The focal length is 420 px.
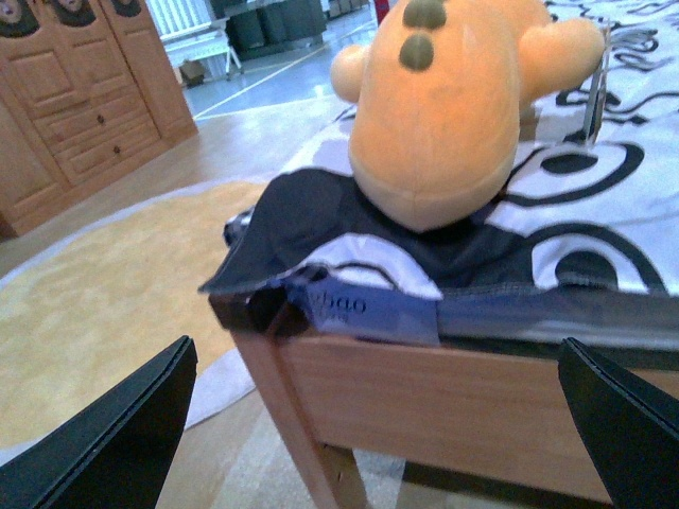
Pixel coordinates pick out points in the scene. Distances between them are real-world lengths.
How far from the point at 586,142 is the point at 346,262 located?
202mm

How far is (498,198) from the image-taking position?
0.884 feet

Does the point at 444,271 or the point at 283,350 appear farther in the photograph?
the point at 283,350

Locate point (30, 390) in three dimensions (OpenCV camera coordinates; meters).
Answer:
(-0.780, 0.331, 1.053)

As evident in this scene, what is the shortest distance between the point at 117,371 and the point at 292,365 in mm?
830

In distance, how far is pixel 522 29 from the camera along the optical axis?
0.913ft

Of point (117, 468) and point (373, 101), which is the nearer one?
point (117, 468)

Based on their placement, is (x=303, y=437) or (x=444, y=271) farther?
(x=303, y=437)

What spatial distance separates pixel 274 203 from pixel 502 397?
23.3 cm

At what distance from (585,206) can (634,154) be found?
5.7cm

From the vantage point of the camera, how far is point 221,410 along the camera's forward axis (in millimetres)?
840

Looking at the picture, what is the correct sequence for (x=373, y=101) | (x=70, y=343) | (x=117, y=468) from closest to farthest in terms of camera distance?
1. (x=117, y=468)
2. (x=373, y=101)
3. (x=70, y=343)

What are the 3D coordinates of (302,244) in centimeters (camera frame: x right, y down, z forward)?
(-2.6, -1.1, 29.7)

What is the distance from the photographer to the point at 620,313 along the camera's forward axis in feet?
0.799

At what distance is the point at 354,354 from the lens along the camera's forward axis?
359 millimetres

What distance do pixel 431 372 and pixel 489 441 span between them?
0.297ft

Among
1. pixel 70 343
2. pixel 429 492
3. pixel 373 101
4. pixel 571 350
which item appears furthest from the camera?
pixel 70 343

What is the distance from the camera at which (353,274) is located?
27.6 centimetres

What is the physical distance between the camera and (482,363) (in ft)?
1.028

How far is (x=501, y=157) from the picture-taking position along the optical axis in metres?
0.238

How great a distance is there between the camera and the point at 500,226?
0.847 ft

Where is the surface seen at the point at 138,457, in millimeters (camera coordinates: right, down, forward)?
(-37, 36, 76)

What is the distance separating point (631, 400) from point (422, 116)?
178 mm
